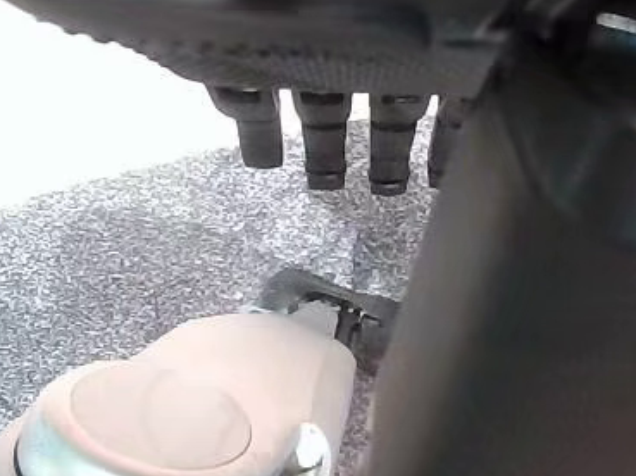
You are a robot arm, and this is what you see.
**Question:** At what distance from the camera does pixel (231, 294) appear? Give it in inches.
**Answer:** 20.6 inches, roughly.

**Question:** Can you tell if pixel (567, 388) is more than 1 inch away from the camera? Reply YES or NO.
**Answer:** YES

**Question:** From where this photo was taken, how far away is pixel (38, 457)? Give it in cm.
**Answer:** Roughly 17.2 centimetres from the viewpoint.

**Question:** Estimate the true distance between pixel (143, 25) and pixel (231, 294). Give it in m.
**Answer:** Roughly 0.467 metres.

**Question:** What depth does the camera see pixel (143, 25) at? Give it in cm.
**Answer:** Approximately 6.6 centimetres.

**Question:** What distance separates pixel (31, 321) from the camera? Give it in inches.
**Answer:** Close to 20.7 inches.

